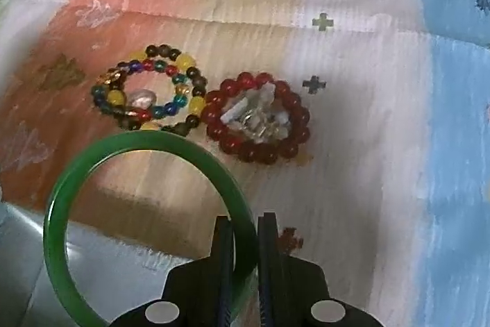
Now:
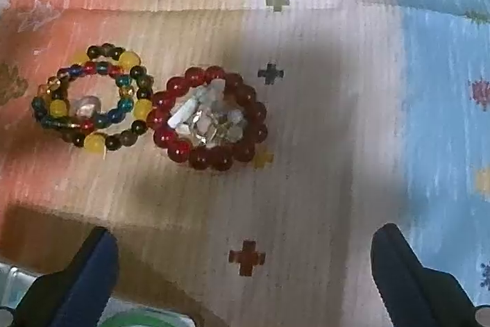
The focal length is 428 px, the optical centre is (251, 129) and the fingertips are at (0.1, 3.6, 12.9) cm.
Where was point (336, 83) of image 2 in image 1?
[371, 98]
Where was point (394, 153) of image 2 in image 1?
[420, 162]
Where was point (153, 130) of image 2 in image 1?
[206, 124]
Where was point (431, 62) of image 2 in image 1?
[455, 86]
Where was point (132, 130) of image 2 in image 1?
[186, 123]
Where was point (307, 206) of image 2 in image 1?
[342, 201]
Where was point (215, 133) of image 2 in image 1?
[263, 130]
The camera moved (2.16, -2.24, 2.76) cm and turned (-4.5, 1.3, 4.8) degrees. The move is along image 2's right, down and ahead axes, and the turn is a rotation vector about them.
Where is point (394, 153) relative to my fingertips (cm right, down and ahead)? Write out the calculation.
In image 1: (420, 162)
Lens distortion: large, but it mostly cancels out here
With the camera's turn undone = (420, 162) rotated by (4.5, -1.3, -4.8) degrees = (409, 115)
Shift in y = 115 - 153 = -38 px
Pixels from centre = 115 - 129 = -14 px
Depth = (focal length * move down - pixels from centre * move ahead) / shift = (428 * (-2.24) - (-14) * 2.76) / (-38) = (-958.72 - (-38.64)) / (-38) = -920.08 / (-38) = 24.2 cm
Right of the camera ~ 8.4 cm
Down from the camera ~ 1.4 cm
Offset = (right, down, depth) - fingertips = (8.4, 1.4, 24.2) - (0.1, 3.6, 12.9) = (8.3, -2.2, 11.3) cm
If I closed now, would that point be between the fingertips? no
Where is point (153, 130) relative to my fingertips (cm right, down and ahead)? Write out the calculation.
In image 1: (206, 124)
Lens distortion: too large to triangulate
Depth by eye ~ 25.6 cm
Right of the camera = (x - centre x) * depth / focal length = (153 - 251) * 25.6 / 428 = -5.9 cm
Down from the camera = (y - centre y) * depth / focal length = (130 - 129) * 25.6 / 428 = 0.1 cm
Offset = (right, down, depth) - fingertips = (-5.9, 0.1, 25.6) - (0.1, 3.6, 12.9) = (-6.0, -3.5, 12.7) cm
If I closed now, would that point be between the fingertips? no
